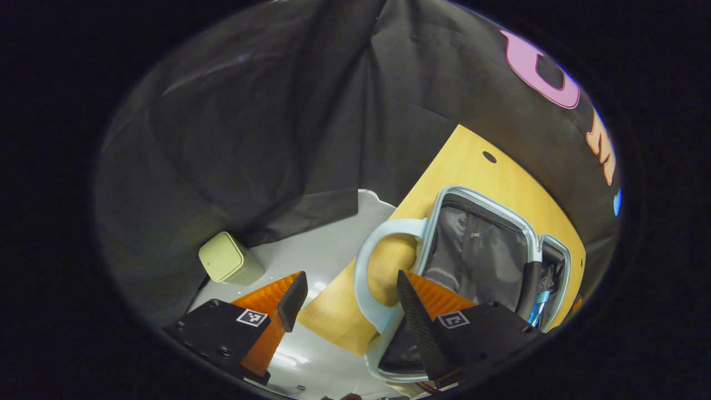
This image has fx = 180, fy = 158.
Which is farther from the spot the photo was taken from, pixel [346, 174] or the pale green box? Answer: Pixel [346, 174].
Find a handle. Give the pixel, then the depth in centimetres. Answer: [362, 275], 15.6 cm
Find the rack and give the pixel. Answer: No rack in view.
